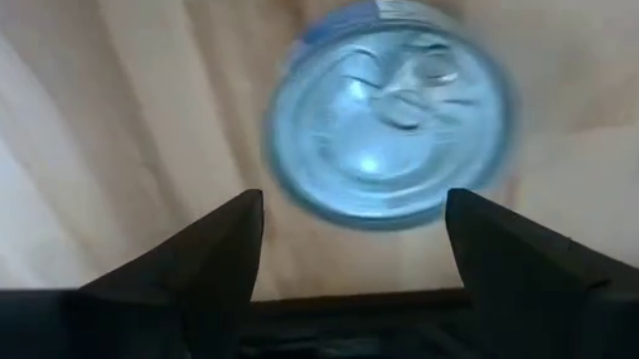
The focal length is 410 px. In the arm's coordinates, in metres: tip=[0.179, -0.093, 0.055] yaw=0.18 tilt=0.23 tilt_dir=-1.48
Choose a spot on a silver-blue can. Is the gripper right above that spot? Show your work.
Silver-blue can: at (386, 108)
Spot straight below the gripper: (352, 110)
Error right in the picture ≈ 0.012 m
Error up in the picture ≈ 0.001 m
Picture right, in the arm's axes = (cos(yaw), sin(yaw)) = (cos(0.18), sin(0.18)) = (0.984, 0.179)
Picture up, in the arm's axes = (-sin(yaw), cos(yaw)) = (-0.179, 0.984)
Move = error right · picture right + error up · picture up = 0.012 · (0.984, 0.179) + 0.001 · (-0.179, 0.984) = (0.012, 0.003) m
Goal = tip + move = (0.179, -0.093) + (0.012, 0.003) = (0.191, -0.090) m
Distance to move = √(0.012² + 0.003²) = 0.012 m
Lined up (within 0.02 m)? 0.012 < 0.02, so yes
